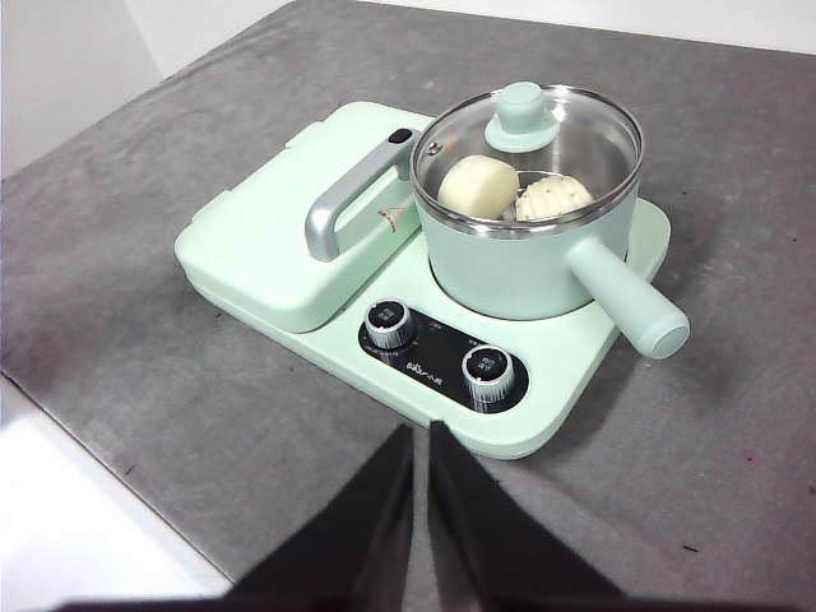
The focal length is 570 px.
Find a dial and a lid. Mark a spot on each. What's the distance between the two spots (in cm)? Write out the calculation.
Dial: pixel (389, 324), depth ≈ 40.6 cm
Lid: pixel (565, 130), depth ≈ 41.2 cm
Difference across the image ≈ 18.7 cm
Depth difference = 41.2 − 40.6 = 0.6 cm
Straight-line distance = √(difference across the image² + depth difference²) = √(18.7² + 0.6²) = 18.7 cm
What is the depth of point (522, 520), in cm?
8.2
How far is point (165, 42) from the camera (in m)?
1.386
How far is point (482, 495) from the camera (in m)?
0.089
